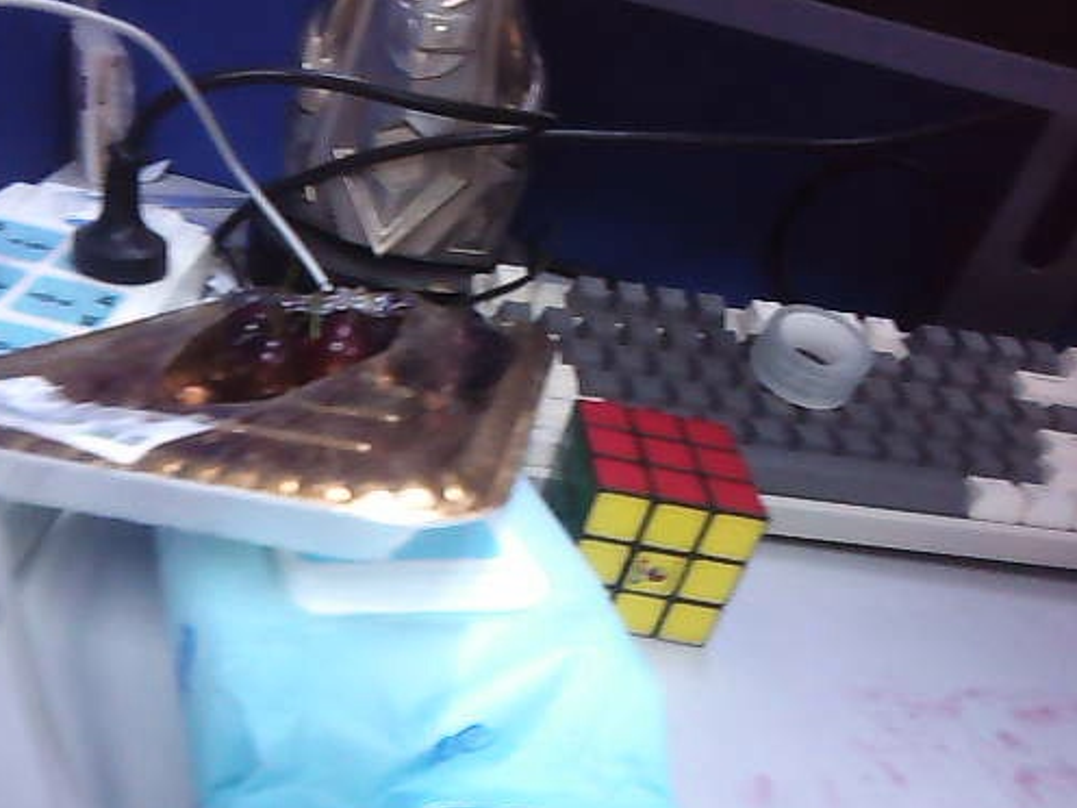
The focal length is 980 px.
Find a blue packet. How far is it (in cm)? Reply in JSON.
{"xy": [411, 702], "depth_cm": 22.8}
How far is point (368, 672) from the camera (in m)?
0.229
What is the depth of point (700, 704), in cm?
31.8
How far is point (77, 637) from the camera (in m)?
0.290
